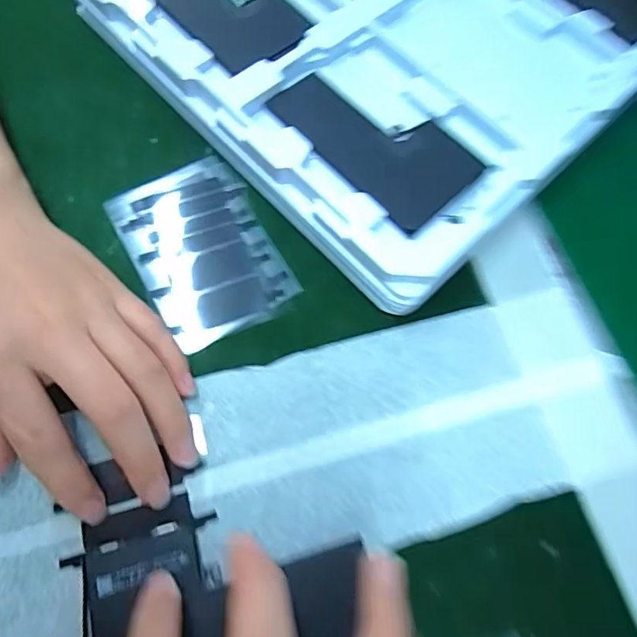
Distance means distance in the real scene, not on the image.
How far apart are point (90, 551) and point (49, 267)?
11.6cm

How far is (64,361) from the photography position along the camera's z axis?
19.2cm

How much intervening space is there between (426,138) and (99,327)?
0.620 feet

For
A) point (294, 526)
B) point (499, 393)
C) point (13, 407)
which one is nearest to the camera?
point (13, 407)

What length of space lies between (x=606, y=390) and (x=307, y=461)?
14.8 centimetres

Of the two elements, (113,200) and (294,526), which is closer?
(294,526)

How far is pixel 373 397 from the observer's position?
24.6 cm

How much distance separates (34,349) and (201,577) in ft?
0.36

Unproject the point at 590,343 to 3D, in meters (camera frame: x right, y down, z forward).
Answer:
(0.137, 0.011, 0.262)

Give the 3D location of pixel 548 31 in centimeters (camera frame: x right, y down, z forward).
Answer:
(14.3, -18.0, 29.8)

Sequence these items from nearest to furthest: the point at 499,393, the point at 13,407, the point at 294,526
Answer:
the point at 13,407 < the point at 294,526 < the point at 499,393

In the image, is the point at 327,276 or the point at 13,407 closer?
the point at 13,407

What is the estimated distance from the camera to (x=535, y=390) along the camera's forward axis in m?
0.25

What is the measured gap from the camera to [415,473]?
23.7 centimetres

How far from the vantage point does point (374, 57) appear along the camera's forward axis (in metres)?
0.28

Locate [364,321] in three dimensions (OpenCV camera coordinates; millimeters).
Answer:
(23, 0, 258)

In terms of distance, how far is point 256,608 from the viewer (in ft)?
0.52

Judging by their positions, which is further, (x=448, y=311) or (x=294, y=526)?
(x=448, y=311)

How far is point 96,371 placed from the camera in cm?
19.5

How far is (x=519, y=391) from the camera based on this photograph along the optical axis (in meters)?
0.25

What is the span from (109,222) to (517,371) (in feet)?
0.73

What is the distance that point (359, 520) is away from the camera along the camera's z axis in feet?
0.75
